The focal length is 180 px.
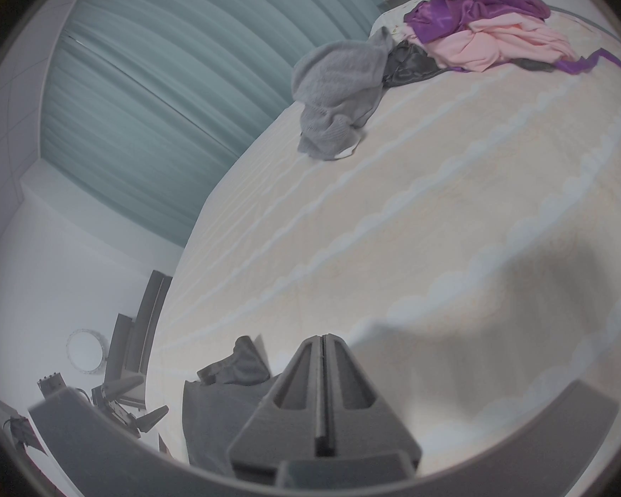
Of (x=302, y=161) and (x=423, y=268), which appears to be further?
(x=302, y=161)

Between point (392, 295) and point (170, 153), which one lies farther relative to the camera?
point (170, 153)

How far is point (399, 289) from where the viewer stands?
4.33 inches

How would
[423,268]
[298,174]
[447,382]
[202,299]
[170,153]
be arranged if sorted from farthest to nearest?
[170,153] → [202,299] → [298,174] → [423,268] → [447,382]

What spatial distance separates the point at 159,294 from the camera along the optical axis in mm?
1816

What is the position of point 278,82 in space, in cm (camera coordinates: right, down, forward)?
(-23.0, -113.5, 97.8)

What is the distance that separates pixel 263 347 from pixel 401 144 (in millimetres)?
252

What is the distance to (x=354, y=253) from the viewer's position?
14.7 centimetres

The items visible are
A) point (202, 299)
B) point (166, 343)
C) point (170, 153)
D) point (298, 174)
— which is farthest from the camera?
point (170, 153)

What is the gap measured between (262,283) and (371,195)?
159 millimetres

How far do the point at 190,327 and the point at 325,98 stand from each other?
49.5cm

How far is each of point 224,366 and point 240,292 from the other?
0.324ft

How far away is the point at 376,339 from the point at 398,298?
0.097ft

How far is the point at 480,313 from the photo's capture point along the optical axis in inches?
2.81

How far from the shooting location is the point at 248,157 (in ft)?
2.69

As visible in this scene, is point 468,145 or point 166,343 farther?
point 166,343

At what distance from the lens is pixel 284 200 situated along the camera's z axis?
0.917ft

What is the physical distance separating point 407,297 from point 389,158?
0.14 meters

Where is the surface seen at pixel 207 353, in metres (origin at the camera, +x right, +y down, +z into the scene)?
(-0.163, 0.166, 0.246)

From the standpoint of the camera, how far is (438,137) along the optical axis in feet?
0.43

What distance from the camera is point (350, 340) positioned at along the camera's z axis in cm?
11.8

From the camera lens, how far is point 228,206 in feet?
1.85

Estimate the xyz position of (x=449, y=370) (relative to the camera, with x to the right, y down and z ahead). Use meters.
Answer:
(0.072, 0.064, 0.071)
